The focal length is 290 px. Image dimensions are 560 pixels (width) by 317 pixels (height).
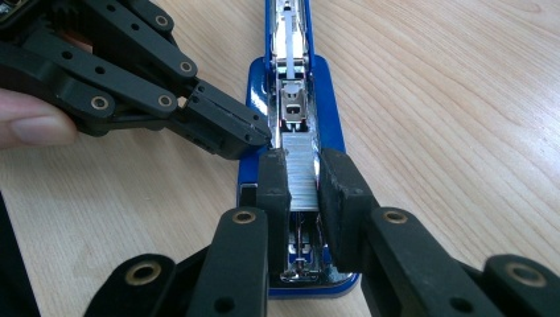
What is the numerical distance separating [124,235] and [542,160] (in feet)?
0.734

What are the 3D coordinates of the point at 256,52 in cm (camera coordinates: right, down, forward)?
(-1.5, -7.1, 19.3)

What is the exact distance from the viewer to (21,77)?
0.086 metres

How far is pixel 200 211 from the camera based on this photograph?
147 mm

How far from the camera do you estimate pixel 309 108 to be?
5.03 inches

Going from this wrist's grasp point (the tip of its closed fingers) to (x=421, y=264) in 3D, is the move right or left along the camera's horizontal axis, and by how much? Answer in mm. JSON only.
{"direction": "right", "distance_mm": 18}

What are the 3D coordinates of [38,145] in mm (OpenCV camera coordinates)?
(-87, -4, 103)

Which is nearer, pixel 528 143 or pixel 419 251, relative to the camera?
pixel 419 251

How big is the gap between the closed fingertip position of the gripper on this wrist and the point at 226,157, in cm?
4.0

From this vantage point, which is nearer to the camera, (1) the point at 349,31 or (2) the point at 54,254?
(2) the point at 54,254

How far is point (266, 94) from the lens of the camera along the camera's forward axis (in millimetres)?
158

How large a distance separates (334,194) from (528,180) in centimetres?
13.8

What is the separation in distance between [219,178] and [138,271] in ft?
0.323

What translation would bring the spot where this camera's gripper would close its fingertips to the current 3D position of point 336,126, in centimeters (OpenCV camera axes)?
(2.2, -2.4, 4.1)

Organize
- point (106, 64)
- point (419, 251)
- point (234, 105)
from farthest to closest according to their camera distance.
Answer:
point (234, 105) → point (106, 64) → point (419, 251)

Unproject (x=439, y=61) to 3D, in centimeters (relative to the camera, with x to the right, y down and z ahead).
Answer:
(10.4, -6.3, 18.6)

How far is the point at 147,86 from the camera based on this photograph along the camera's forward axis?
0.354 feet

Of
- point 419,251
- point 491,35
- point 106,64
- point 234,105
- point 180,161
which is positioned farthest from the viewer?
point 491,35

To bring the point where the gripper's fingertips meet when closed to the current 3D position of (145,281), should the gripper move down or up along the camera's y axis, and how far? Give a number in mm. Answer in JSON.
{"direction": "down", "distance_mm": 17}

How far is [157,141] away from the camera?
0.542ft

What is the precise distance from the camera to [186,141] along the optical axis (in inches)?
6.49

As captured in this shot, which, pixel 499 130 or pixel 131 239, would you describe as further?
pixel 499 130

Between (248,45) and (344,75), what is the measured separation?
6.8cm

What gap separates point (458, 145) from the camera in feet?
0.525

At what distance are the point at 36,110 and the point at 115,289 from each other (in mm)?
76

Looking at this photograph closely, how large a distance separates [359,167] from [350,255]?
0.289 feet

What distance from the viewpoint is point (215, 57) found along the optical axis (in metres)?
0.191
